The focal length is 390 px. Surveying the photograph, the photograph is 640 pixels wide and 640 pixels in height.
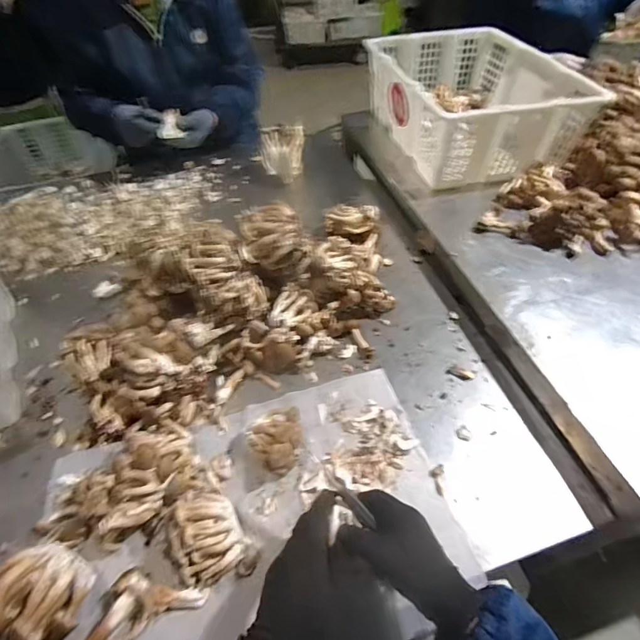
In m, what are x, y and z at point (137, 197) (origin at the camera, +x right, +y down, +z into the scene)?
(-0.405, -0.273, 0.877)

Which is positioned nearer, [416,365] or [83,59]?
[416,365]

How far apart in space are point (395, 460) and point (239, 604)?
0.24 m

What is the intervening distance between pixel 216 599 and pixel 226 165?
2.983ft

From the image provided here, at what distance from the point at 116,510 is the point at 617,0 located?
1.58 meters

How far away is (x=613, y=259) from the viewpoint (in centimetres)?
67.9

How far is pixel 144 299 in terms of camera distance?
0.60 metres

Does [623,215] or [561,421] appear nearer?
[561,421]

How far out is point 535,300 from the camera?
2.087 ft

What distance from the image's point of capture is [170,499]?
0.49 meters

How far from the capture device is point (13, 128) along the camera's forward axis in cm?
135.8

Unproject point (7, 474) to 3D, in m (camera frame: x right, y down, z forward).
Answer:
(-0.432, 0.214, 0.545)

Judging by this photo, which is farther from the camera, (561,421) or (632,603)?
(632,603)

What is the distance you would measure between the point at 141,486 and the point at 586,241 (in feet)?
2.62

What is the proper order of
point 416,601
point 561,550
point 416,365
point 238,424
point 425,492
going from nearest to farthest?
point 416,601 < point 425,492 < point 238,424 < point 416,365 < point 561,550

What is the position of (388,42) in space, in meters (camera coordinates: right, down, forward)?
(0.167, -0.674, 0.958)

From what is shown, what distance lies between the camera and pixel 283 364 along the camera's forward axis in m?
0.61

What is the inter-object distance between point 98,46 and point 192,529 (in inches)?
41.71

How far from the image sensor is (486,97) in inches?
40.91

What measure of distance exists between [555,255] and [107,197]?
3.069ft

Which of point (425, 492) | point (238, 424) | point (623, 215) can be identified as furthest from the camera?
point (623, 215)

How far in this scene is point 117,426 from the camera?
1.769 ft

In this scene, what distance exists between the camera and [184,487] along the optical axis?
0.50 m
